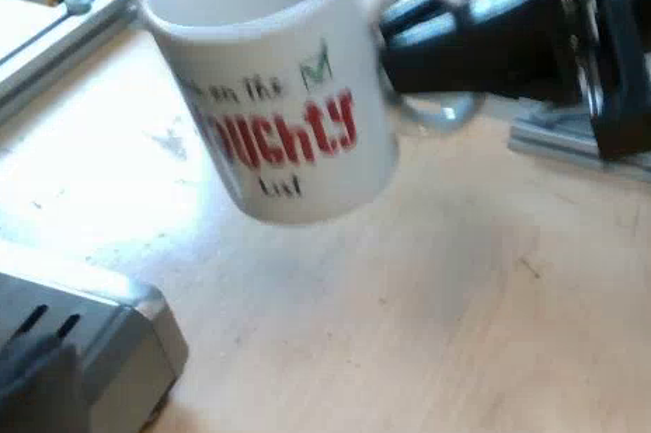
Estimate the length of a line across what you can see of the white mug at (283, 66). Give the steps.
Physical size ≈ 9.8 cm
Endpoints: (140, 11), (387, 107)
Size in the image = √((387 − 140)² + (107 − 11)²) = 265 px
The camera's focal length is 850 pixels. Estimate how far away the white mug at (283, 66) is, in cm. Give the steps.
Depth = focal length × physical size / size in the image = 850 × 9.8 / 265 = 31.4 cm
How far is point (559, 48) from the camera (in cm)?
29.7
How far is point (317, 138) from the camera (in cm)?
31.8
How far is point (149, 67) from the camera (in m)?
0.654
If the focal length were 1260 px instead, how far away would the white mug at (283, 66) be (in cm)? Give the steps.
Depth = focal length × physical size / size in the image = 1260 × 9.8 / 265 = 46.6 cm
